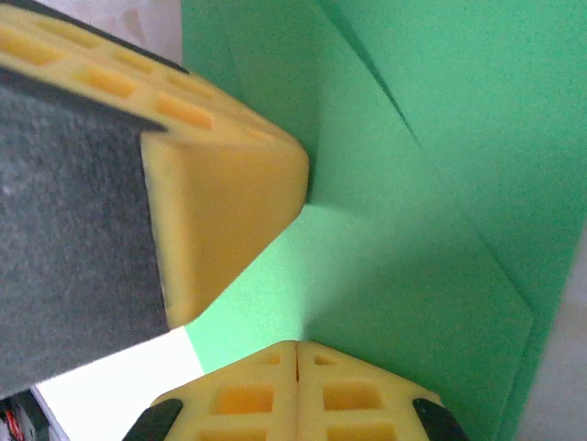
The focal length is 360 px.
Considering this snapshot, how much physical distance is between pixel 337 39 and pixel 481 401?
0.074m

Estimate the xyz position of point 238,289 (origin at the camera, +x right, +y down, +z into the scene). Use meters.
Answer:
(-0.016, 0.019, 0.105)

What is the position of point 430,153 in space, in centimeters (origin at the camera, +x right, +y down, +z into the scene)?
(2.4, -1.3, 6.4)

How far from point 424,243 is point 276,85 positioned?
0.047 m

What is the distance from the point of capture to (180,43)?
100 mm

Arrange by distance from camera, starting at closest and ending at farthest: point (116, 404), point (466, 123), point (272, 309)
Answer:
1. point (466, 123)
2. point (272, 309)
3. point (116, 404)

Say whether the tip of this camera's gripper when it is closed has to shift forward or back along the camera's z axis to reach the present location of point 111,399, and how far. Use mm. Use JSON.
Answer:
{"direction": "forward", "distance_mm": 99}

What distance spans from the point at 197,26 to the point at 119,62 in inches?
1.36

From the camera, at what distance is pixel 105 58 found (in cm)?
6.6

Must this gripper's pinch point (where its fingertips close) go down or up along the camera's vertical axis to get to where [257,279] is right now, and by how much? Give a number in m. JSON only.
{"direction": "up", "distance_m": 0.020}

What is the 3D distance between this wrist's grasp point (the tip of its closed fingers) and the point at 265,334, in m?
0.012

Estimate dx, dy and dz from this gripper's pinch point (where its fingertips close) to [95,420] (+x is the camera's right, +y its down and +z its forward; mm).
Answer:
(-121, 83, 123)

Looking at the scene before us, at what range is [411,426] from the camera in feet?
0.185

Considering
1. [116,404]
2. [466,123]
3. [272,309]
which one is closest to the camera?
[466,123]

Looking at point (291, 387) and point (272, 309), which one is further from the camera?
point (272, 309)

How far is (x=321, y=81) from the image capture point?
74 millimetres

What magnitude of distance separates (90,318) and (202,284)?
17mm

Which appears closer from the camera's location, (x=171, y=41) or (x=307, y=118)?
(x=307, y=118)

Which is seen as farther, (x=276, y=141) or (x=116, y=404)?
(x=116, y=404)

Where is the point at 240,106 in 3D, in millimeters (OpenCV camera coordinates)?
(-12, -27, 82)

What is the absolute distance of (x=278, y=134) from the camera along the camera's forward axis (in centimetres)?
7.3

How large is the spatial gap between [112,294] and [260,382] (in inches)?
1.33

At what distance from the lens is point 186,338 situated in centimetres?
13.0

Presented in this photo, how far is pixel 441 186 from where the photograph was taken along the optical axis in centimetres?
6.4

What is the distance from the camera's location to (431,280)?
0.224 ft

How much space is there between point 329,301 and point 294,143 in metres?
0.037

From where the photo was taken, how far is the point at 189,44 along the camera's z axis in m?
0.098
